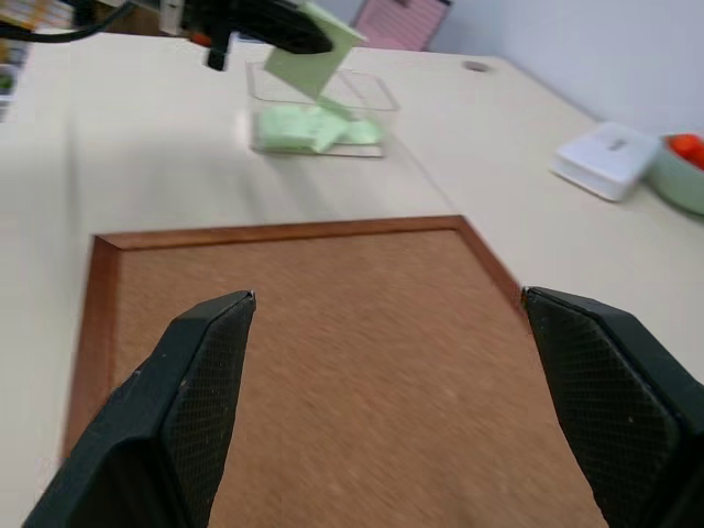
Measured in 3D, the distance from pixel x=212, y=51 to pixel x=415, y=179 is 9.0 inches.
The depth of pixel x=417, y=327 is 11.1 inches.
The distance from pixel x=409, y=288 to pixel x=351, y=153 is 8.2 inches.
